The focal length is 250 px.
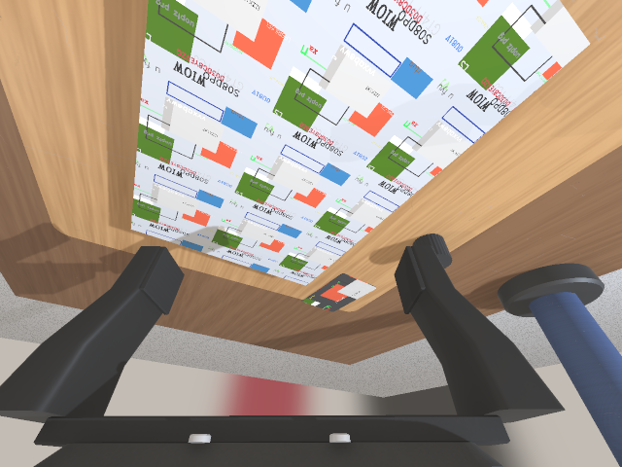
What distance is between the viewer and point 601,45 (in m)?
0.124

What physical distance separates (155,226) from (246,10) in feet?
0.525

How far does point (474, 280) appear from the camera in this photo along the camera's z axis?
0.288 metres

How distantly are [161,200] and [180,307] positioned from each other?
0.794ft

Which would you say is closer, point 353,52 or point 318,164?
point 353,52

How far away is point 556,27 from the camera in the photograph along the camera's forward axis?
0.101 metres

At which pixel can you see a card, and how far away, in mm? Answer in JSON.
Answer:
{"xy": [339, 293], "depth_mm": 316}

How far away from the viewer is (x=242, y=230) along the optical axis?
19.7cm

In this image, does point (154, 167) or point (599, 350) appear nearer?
point (154, 167)

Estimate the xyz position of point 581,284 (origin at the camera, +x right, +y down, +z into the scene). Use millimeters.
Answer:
(270, 51, 250)

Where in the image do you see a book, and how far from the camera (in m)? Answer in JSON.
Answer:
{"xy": [321, 114], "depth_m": 0.129}

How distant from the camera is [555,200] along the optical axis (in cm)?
19.8

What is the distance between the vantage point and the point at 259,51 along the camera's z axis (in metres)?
0.109

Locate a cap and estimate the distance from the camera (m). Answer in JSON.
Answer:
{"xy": [437, 246], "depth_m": 0.219}

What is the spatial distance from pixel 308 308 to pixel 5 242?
1.112 ft

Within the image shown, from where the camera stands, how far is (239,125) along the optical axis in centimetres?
13.5

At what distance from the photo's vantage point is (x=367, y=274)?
0.284m

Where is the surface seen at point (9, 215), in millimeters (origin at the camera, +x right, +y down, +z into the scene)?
(-273, -16, 226)

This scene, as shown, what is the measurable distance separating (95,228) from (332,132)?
0.793 feet

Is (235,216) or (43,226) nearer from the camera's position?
(235,216)
